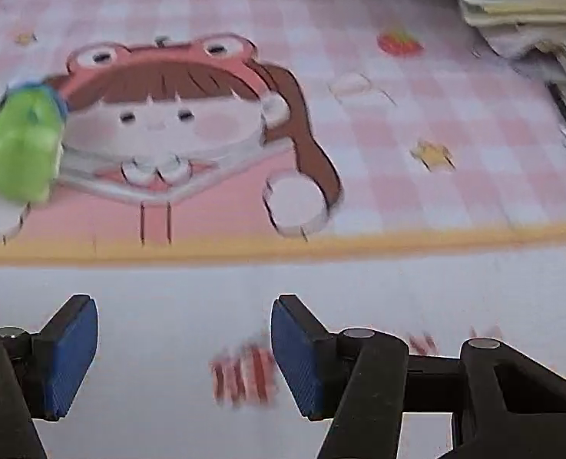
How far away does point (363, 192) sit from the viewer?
0.317 metres

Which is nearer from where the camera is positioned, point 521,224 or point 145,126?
point 521,224

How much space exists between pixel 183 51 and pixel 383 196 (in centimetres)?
19.8

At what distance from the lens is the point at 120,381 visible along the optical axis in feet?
0.748

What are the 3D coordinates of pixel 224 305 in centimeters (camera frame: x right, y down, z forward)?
(-2.6, 3.5, 25.9)

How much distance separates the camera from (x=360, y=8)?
1.565 feet

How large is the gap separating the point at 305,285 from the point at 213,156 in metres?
0.103

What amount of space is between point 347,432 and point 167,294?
199 millimetres

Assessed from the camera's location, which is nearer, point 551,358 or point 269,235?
point 551,358

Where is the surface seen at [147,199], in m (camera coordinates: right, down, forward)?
(-0.072, -0.016, 0.301)

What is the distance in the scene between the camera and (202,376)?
233 mm

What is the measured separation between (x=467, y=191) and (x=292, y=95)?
0.132 m

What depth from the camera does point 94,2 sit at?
463mm

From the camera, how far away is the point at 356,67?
408 mm

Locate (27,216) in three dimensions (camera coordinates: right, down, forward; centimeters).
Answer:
(-13.5, -0.6, 28.5)

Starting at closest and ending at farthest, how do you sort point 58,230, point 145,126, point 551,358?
1. point 551,358
2. point 58,230
3. point 145,126

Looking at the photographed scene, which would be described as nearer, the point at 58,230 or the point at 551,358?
the point at 551,358

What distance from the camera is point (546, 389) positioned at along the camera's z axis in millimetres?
79

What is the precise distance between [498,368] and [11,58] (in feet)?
1.382

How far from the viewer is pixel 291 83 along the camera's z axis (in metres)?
0.386

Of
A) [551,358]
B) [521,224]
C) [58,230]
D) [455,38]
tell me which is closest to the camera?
[551,358]

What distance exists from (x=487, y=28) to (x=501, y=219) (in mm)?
199

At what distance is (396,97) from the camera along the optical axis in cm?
38.5
